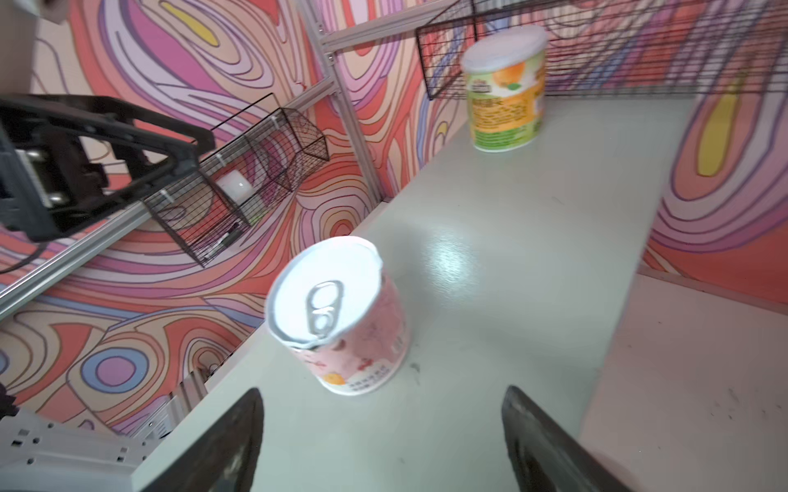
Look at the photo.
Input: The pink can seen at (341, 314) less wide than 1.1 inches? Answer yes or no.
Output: No.
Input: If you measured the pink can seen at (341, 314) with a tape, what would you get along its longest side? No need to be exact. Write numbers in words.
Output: Four inches.
